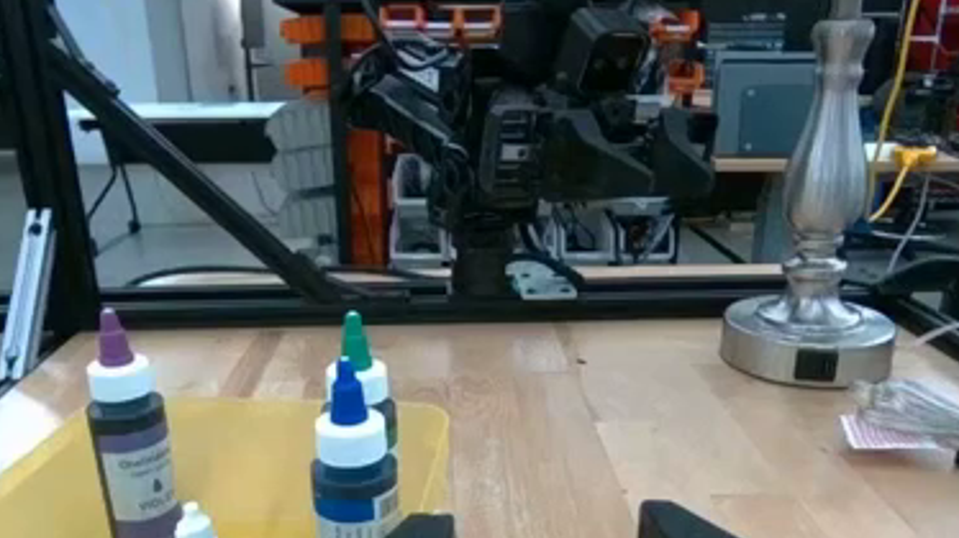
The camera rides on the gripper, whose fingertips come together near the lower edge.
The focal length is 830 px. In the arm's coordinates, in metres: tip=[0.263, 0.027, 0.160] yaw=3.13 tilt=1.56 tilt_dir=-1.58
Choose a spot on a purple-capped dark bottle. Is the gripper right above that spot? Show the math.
Purple-capped dark bottle: at (129, 452)
Going straight down, the gripper lands: below the picture
Gap right in the picture ≈ -0.171 m
Gap up in the picture ≈ 0.245 m
Picture right, in the arm's axes = (cos(yaw), sin(yaw)) = (cos(3.13), sin(3.13)) = (-1.000, 0.012)
Picture up, in the arm's axes = (-sin(yaw), cos(yaw)) = (-0.012, -1.000)
Move = gap right × picture right + gap up × picture up = -0.171 × (-1.000, 0.012) + 0.245 × (-0.012, -1.000) = (0.168, -0.247) m
Target = tip + move = (0.263, 0.027) + (0.168, -0.247) = (0.431, -0.220) m
Distance to move = √(0.168² + (-0.247)²) = 0.299 m
Lined up (within 0.02 m)? 0.299 ≥ 0.02, so no
